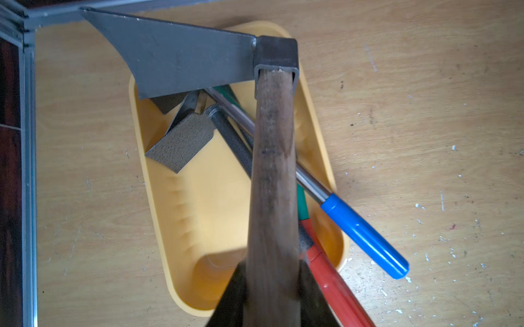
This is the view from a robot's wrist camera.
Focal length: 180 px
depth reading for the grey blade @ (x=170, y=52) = 12.6 cm.
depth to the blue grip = 21.3 cm.
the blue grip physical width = 2.5 cm.
